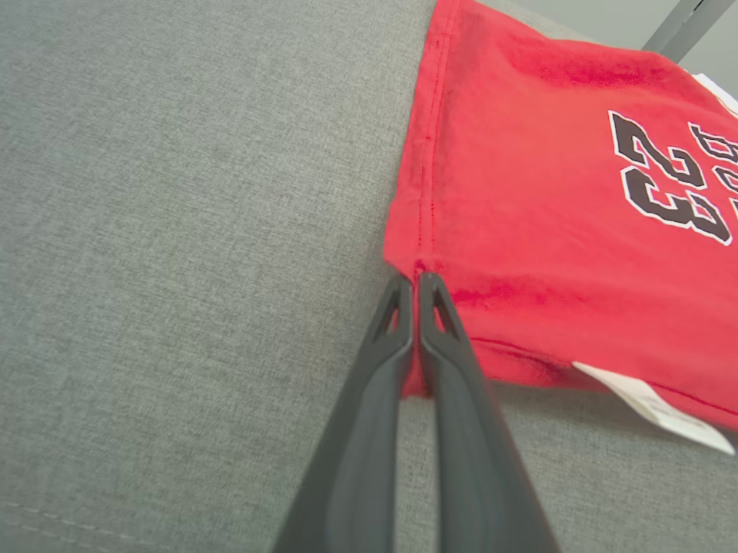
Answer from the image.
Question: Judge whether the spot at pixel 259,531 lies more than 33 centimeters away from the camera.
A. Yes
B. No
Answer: B

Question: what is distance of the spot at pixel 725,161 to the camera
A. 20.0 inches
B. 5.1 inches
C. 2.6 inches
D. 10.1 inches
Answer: D

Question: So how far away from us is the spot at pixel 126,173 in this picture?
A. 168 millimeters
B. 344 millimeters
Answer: A

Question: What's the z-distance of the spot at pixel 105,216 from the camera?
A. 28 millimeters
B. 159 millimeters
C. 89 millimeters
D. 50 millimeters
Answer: B

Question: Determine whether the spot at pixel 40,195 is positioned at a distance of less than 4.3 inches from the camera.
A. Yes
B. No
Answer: B

